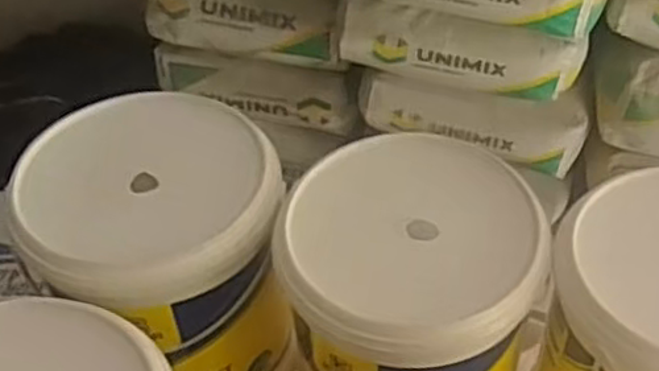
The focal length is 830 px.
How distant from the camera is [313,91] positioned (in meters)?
1.41

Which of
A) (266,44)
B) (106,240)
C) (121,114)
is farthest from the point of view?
(266,44)

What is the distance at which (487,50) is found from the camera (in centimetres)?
118.3

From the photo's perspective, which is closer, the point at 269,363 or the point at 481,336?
the point at 481,336

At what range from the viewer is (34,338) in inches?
19.54

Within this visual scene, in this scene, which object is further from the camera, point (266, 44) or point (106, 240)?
point (266, 44)

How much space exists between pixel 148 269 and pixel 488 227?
0.23 m

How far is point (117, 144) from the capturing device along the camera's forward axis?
0.63 meters

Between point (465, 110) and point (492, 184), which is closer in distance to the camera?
point (492, 184)

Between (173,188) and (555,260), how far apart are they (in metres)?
0.28

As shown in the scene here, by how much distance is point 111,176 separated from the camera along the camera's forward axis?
0.61m

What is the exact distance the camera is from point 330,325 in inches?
20.44

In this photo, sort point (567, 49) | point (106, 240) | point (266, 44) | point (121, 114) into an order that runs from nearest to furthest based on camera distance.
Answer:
point (106, 240) < point (121, 114) < point (567, 49) < point (266, 44)

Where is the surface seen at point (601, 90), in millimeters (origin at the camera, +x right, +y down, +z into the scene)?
(412, -145, 1236)

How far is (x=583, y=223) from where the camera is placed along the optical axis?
0.56 m

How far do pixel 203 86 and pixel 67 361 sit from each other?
3.252 ft

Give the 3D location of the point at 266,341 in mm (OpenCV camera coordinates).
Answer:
(-50, 126, 675)

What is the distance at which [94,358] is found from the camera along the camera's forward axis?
19.29 inches

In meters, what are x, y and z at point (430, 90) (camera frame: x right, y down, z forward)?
(0.153, -0.143, 1.257)

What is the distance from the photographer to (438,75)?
4.043 ft

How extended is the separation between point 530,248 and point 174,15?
95.4 centimetres

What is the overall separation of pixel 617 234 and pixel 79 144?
386 millimetres

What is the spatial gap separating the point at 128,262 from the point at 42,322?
7.8cm
